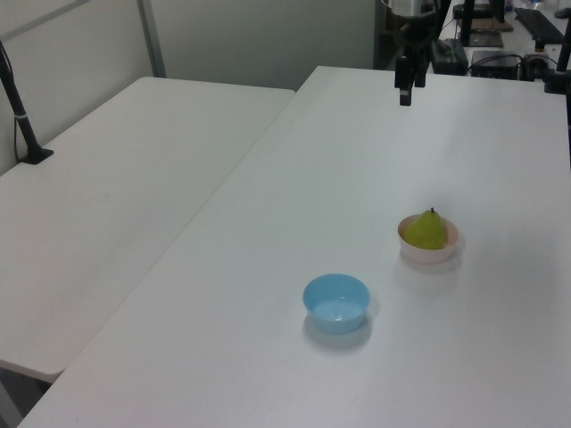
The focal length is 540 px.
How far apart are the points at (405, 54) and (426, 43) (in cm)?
4.3
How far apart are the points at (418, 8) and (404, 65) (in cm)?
10.0
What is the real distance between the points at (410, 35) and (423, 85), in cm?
15.2
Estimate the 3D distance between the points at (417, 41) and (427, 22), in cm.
3.7
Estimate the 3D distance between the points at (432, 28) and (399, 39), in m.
0.06
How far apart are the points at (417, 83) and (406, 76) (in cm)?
13.1
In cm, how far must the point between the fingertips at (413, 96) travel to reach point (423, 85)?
4.4
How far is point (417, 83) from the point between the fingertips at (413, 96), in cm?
4.5
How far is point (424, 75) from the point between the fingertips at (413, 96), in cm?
5.3
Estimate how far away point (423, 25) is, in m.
0.99
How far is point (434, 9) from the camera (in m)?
0.97
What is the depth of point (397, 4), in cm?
97.9
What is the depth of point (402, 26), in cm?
99.9
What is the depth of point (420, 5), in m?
0.96
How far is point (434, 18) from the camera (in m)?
1.00
